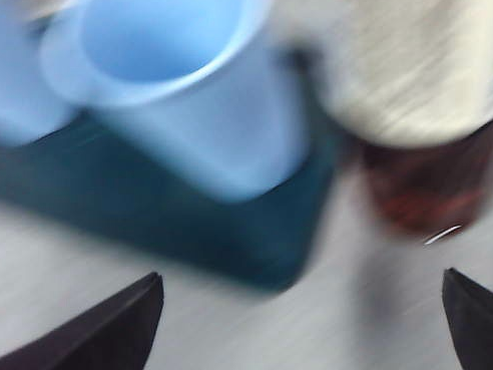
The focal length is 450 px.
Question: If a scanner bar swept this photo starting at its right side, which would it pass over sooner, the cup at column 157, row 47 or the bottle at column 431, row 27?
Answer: the bottle

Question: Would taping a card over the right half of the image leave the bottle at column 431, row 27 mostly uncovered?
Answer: no

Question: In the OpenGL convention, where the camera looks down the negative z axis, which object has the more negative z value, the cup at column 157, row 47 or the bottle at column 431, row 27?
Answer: the cup

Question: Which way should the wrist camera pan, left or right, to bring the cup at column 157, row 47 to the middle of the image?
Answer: left

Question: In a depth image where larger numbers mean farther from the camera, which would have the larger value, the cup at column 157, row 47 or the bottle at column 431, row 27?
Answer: the cup

